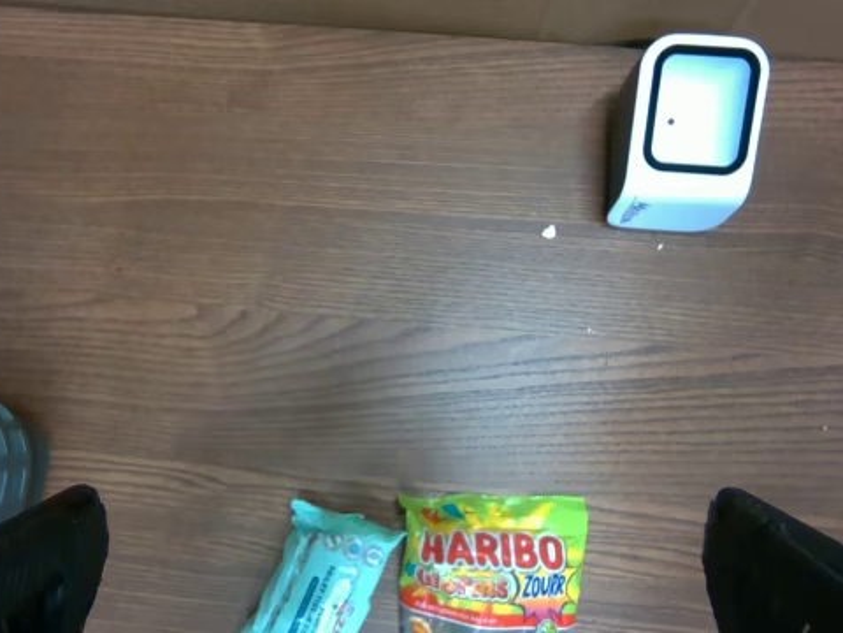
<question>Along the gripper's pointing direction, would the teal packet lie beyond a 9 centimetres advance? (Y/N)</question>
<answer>Y</answer>
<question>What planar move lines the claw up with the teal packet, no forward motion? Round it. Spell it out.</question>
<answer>Left: five centimetres, down: twenty-seven centimetres</answer>
